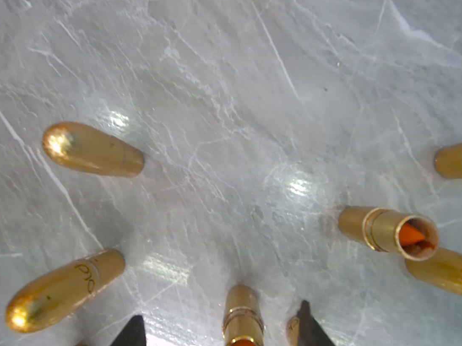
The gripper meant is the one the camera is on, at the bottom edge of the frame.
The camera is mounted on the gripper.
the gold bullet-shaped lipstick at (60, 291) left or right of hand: left
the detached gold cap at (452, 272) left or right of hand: right
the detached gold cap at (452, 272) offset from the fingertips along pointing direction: 4 centimeters
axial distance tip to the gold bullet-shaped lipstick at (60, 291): 2 centimeters
